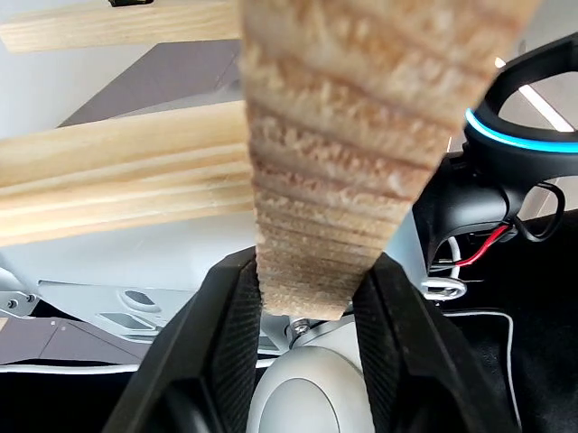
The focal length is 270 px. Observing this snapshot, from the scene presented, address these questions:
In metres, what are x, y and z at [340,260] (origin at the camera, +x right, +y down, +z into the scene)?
(0.011, 0.007, 0.069)

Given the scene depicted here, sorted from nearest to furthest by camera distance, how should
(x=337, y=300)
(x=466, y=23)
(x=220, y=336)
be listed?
(x=466, y=23)
(x=220, y=336)
(x=337, y=300)

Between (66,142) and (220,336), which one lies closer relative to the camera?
(220,336)

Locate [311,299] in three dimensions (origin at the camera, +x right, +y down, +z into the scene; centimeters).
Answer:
(0.5, 2.1, 8.7)

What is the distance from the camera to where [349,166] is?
5.2cm

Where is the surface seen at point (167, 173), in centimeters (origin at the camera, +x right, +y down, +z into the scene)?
(-4.3, -2.0, 9.1)

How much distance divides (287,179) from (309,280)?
0.03 meters

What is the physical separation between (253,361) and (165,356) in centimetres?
3.1

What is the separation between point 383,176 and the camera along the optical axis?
53 millimetres

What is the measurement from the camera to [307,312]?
0.313ft

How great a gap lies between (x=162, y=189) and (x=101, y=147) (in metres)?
0.03

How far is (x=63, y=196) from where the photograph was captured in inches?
3.44

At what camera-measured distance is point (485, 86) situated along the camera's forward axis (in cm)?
3.8

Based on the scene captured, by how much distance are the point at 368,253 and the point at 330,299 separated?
0.03 m

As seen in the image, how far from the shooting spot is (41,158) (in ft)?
0.30

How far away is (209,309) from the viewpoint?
63 mm

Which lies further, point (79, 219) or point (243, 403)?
point (79, 219)

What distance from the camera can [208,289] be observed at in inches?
2.70

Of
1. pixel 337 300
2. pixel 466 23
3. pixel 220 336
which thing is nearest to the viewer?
pixel 466 23

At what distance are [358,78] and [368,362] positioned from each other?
6.8 centimetres

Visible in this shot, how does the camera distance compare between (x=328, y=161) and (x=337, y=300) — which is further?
(x=337, y=300)

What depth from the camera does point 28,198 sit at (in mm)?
87

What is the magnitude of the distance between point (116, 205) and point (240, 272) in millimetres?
54
